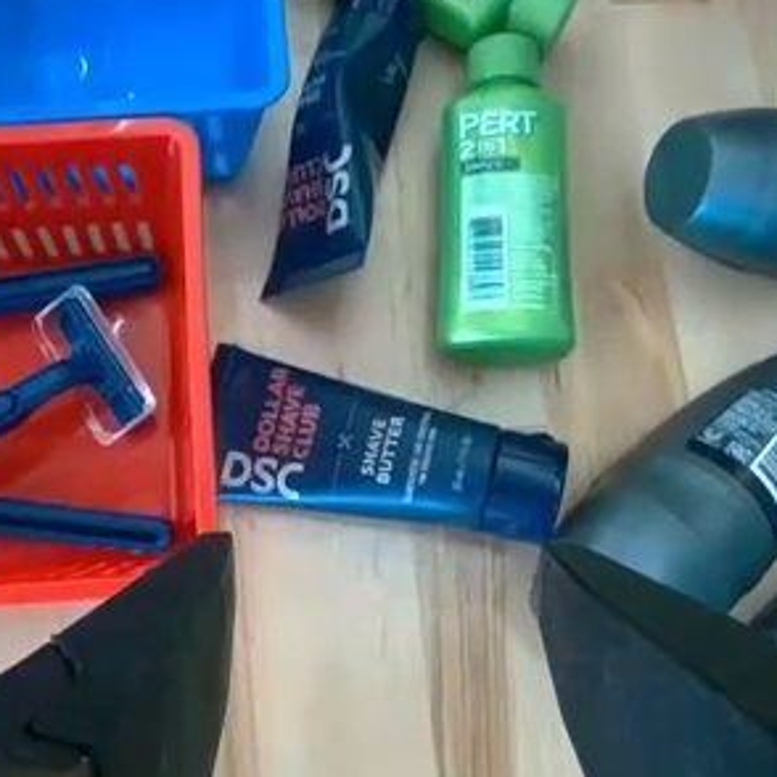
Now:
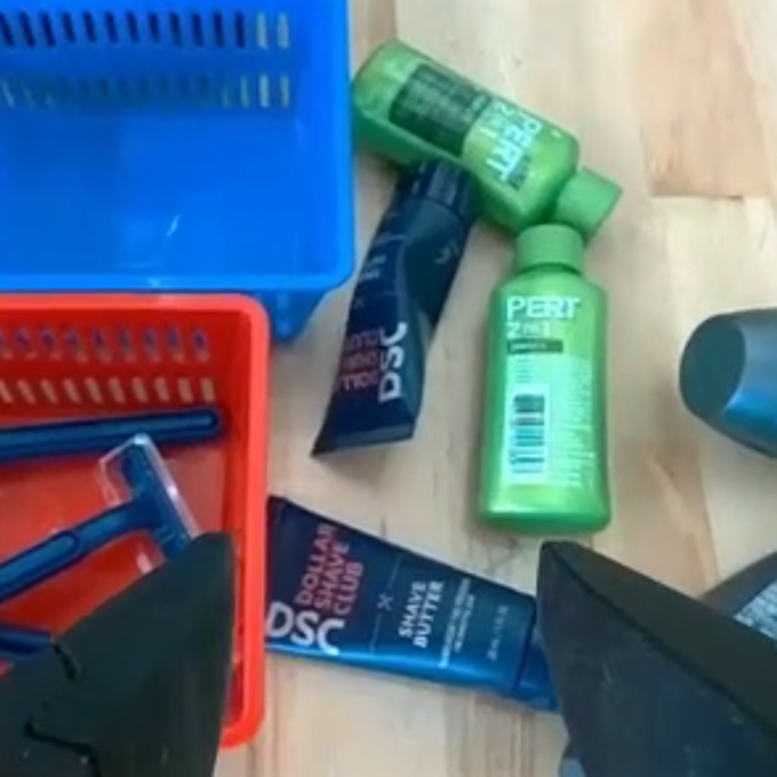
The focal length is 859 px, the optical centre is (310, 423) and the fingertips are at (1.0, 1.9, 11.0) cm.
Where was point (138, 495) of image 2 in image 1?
[79, 350]
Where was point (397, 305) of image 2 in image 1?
[340, 127]
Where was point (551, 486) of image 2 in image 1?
[512, 310]
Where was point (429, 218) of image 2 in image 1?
[372, 33]
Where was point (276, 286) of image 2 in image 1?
[206, 108]
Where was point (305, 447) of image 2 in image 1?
[254, 291]
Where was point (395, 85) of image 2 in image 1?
out of view
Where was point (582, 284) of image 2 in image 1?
[539, 96]
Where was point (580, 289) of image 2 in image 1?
[536, 102]
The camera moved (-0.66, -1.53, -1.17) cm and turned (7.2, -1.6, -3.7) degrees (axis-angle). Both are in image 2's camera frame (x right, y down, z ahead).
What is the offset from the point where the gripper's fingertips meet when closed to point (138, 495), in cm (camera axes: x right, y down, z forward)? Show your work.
Same point in image 1: (79, 350)
Lens distortion: small
With the camera's turn undone = (79, 350) rotated by (-7.2, 1.6, 3.7) degrees = (107, 444)
Parallax in y = 444 - 495 = -51 px
Pixels from centre = 444 - 423 = 21 px
Depth = (focal length × move down - pixels from centre × move ahead) / parallax = (859 × (-1.53) - 21 × (-1.17)) / (-51) = (-1314.27 - (-24.57)) / (-51) = -1289.7 / (-51) = 25.3 cm
Right of the camera = (x - centre x) × depth / focal length = (138 - 310) × 25.3 / 859 = -5.1 cm
Down from the camera = (y - centre y) × depth / focal length = (495 - 423) × 25.3 / 859 = 2.1 cm
Offset = (right, down, depth) - fingertips = (-5.1, 2.1, 25.3) - (1.0, 1.9, 11.0) = (-6.1, 0.2, 14.3) cm
If I closed now, would that point be between the fingertips? no
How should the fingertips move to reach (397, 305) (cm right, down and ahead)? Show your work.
Same point in image 1: (340, 127)
Lens distortion: small
With the camera's turn undone = (340, 127) rotated by (-7.2, 1.6, 3.7) degrees = (378, 246)
Parallax in y = 246 - 305 = -59 px
Pixels from centre = 246 - 423 = -177 px
Depth = (focal length × move down - pixels from centre × move ahead) / parallax = (859 × (-1.53) - (-177) × (-1.17)) / (-59) = (-1314.27 - 207.09) / (-59) = -1521.36 / (-59) = 25.8 cm
Right of the camera = (x - centre x) × depth / focal length = (397 - 310) × 25.8 / 859 = 2.6 cm
Down from the camera = (y - centre y) × depth / focal length = (305 - 423) × 25.8 / 859 = -3.5 cm
Offset = (right, down, depth) - fingertips = (2.6, -3.5, 25.8) - (1.0, 1.9, 11.0) = (1.6, -5.4, 14.8) cm
If I closed now, would that point be between the fingertips? no
